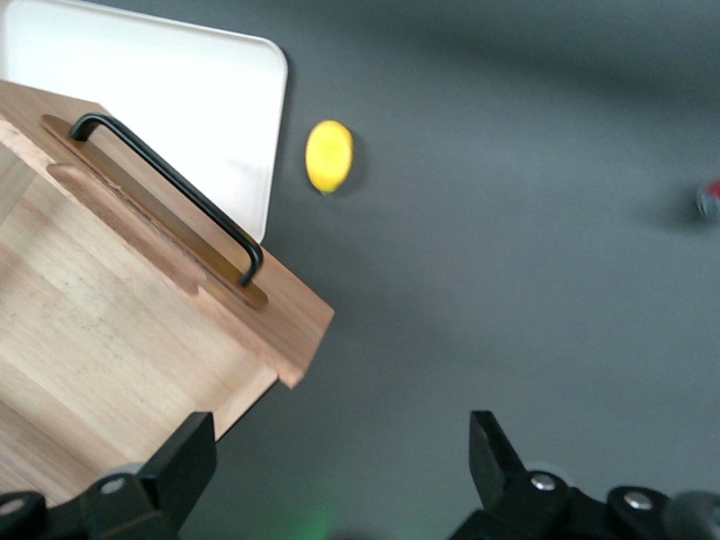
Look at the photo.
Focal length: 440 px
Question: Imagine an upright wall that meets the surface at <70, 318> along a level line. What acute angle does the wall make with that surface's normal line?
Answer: 3°.

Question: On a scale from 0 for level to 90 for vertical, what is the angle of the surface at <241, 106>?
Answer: 0°.

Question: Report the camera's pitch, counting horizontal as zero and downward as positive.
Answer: 74°.

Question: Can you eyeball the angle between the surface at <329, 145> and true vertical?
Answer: 85°.

